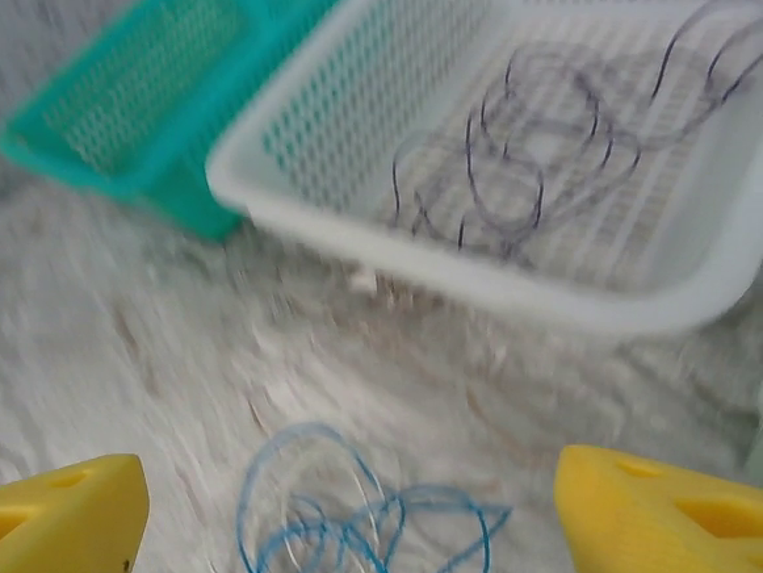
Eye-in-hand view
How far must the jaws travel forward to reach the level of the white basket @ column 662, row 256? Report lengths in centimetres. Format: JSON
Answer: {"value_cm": 18}
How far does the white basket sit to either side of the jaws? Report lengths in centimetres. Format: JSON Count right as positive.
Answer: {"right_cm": 17}
